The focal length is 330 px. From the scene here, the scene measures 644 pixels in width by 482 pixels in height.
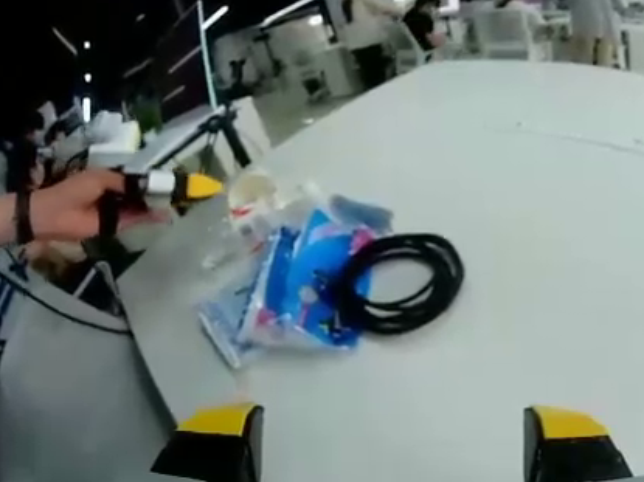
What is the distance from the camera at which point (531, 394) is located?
15.6 cm

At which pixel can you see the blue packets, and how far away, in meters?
(284, 293), 0.265 meters

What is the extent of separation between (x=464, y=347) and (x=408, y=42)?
3103 mm

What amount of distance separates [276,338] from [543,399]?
0.637 feet

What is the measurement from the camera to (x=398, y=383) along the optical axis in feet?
0.672

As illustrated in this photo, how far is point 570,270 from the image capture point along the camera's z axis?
8.22 inches

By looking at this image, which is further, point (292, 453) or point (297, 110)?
point (297, 110)

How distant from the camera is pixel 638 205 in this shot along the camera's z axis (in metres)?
0.218

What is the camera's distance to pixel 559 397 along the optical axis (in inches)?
5.69

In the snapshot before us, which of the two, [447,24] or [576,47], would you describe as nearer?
[576,47]

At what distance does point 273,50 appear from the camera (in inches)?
164.73

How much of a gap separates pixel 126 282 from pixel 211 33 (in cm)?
491.0

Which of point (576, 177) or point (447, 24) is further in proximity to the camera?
point (447, 24)

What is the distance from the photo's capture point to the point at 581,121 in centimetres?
38.1

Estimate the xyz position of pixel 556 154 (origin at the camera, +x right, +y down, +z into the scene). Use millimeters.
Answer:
(297, -119, 336)

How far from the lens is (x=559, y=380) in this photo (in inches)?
6.01

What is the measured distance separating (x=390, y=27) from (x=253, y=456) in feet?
10.845

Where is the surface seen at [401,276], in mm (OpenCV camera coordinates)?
(69, 31, 280)
